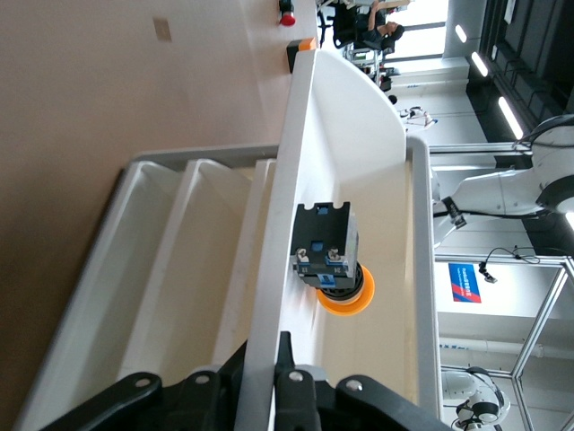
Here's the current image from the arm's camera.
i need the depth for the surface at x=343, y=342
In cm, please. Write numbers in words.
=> Twenty-six centimetres
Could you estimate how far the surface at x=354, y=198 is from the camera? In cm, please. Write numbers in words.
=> Thirty centimetres
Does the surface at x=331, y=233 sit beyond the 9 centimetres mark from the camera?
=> Yes
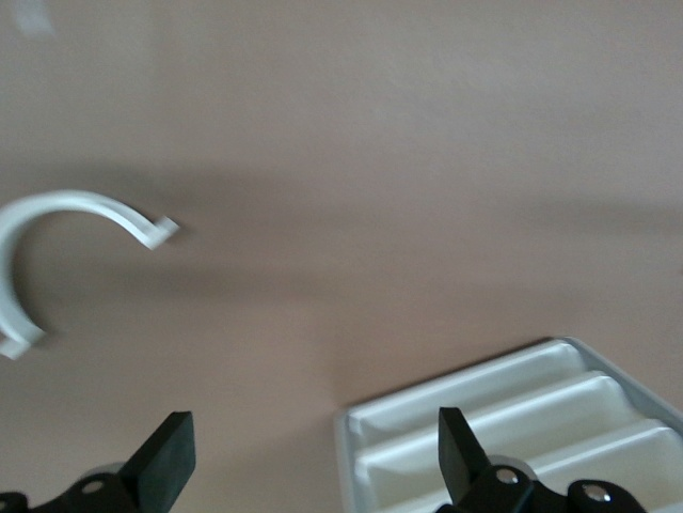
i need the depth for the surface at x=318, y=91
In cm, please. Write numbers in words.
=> Thirty-seven centimetres
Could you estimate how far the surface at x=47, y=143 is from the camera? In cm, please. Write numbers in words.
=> Thirty-five centimetres
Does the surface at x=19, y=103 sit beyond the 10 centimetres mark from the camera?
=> Yes
